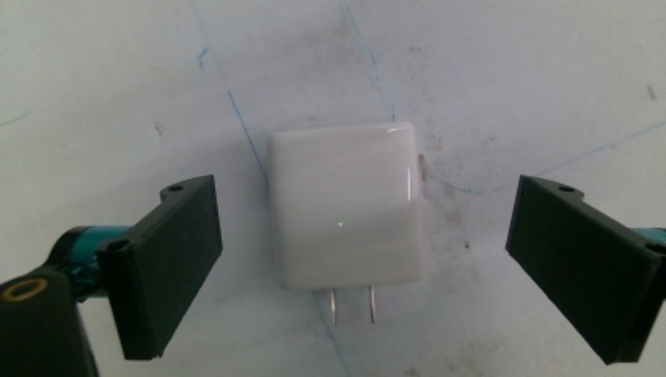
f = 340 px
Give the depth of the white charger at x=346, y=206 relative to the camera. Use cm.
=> 10.4
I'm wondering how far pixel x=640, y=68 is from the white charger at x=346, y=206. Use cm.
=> 12.2
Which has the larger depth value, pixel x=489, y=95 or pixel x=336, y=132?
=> pixel x=489, y=95
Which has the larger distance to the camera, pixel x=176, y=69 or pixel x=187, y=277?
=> pixel x=176, y=69
